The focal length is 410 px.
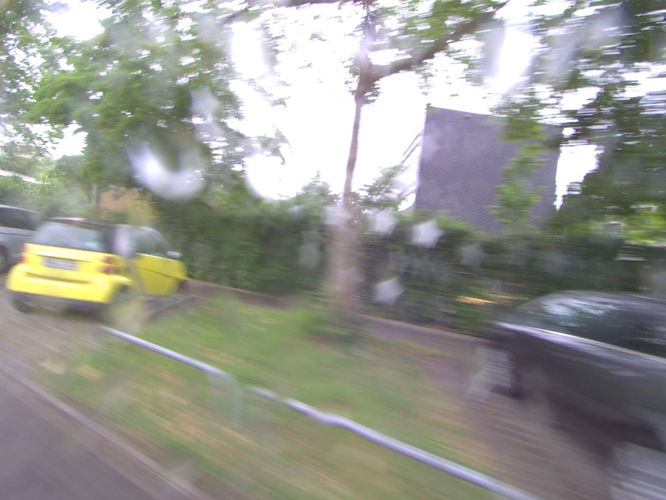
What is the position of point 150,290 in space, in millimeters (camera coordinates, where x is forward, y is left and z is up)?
(7365, 3172, -684)

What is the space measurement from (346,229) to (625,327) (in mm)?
3879

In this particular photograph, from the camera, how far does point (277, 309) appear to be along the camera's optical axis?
9.15 metres

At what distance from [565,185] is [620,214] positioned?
2.25 meters

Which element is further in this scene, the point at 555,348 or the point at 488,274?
the point at 488,274

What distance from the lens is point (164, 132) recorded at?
41.4 feet

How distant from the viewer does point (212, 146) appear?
54.8ft

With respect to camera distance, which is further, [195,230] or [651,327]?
[195,230]

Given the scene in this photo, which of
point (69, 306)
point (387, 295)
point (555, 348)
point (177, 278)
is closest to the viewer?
point (555, 348)

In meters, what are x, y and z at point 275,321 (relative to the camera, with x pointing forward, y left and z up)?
(7.46, 1.04, -1.24)

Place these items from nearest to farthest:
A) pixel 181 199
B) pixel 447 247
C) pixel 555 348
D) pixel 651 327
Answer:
pixel 651 327
pixel 555 348
pixel 447 247
pixel 181 199

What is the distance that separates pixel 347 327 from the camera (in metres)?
6.16

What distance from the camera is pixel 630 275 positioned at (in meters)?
6.86

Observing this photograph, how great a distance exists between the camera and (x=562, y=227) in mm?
8408

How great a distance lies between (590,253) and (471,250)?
2.88m

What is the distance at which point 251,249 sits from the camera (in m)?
12.1

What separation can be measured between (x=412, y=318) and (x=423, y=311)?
304mm

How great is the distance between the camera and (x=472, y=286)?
859 cm

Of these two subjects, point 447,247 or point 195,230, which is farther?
point 195,230

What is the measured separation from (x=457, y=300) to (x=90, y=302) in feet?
21.9

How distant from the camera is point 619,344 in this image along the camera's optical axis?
9.86ft

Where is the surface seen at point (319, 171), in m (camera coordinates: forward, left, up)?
(26.37, 0.85, 4.79)

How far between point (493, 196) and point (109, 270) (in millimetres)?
28329
